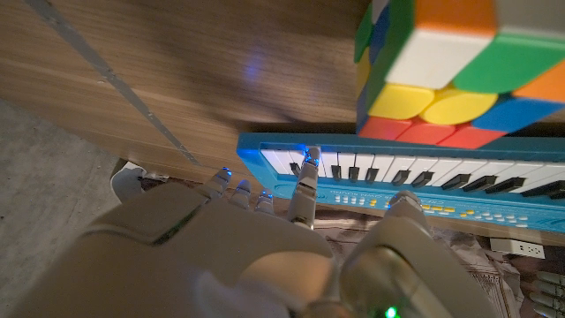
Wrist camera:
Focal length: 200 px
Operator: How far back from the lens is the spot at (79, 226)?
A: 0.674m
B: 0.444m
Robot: B
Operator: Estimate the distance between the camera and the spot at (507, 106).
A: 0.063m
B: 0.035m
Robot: A
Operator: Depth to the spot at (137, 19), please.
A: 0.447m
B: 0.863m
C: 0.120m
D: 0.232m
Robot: C
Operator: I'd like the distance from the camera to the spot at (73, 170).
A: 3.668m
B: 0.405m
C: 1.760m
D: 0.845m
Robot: B
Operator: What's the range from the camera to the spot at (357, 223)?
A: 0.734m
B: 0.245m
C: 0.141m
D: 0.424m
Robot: A
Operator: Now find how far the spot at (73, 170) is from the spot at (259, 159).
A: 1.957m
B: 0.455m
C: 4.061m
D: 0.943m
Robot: B
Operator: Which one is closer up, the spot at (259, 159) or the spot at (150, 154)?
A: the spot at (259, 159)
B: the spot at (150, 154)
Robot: A
